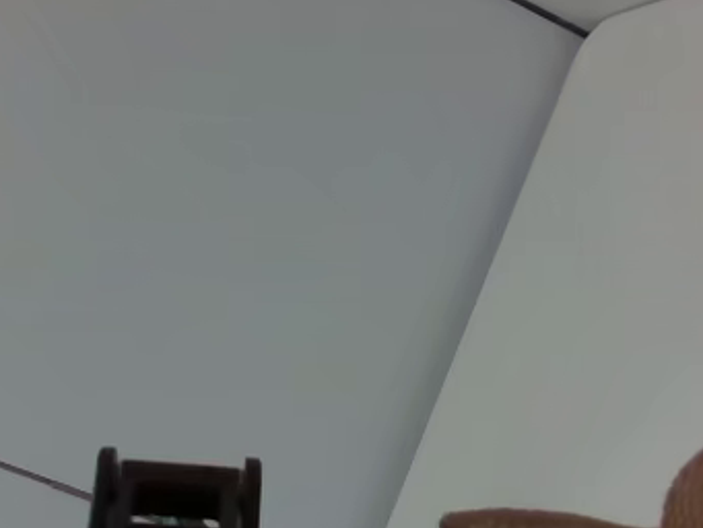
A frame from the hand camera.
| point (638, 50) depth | 768 millimeters |
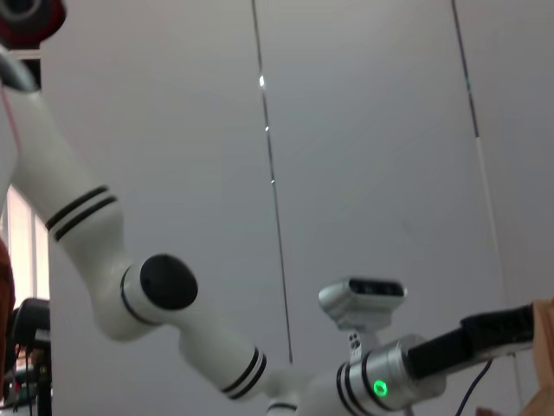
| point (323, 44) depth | 1010 millimeters |
